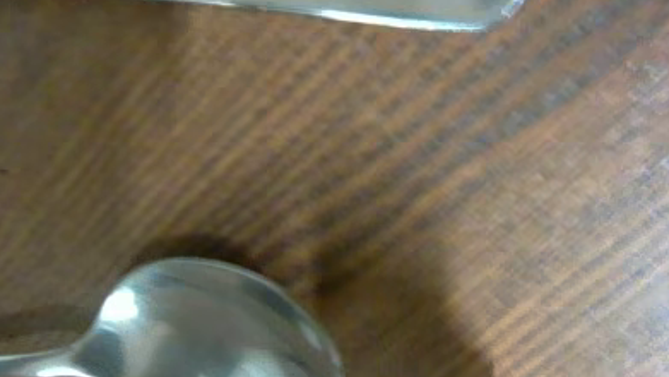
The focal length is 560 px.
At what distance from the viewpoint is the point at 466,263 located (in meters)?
0.111

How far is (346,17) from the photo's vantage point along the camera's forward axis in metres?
0.112

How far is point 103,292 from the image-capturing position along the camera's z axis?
124mm

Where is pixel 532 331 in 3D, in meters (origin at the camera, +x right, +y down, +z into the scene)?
(0.037, 0.027, 0.109)

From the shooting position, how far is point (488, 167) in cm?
10.9

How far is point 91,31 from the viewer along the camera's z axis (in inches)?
4.78

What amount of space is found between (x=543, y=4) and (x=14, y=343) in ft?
0.461

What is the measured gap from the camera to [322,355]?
0.108 meters

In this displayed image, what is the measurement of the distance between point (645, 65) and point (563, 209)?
2.8 centimetres

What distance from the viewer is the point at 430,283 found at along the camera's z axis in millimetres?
112

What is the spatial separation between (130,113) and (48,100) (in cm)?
2.2

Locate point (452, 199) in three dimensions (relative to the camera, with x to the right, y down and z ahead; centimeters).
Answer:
(2.2, 0.2, 11.0)

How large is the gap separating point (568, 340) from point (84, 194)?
10.7 centimetres

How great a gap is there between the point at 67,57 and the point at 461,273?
0.098 meters

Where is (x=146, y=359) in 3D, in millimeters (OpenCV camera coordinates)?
(-41, 37, 116)

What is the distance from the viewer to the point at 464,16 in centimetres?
10.8

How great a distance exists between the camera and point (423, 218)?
0.366ft

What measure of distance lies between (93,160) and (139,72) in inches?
0.90
